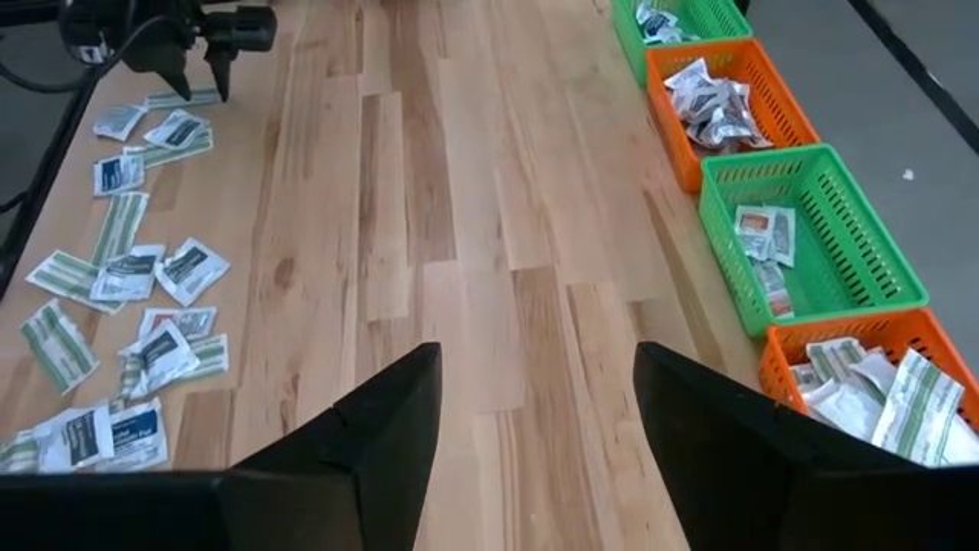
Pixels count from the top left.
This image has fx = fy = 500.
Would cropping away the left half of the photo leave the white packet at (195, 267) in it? no
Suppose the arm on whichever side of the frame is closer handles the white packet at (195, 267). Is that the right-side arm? no
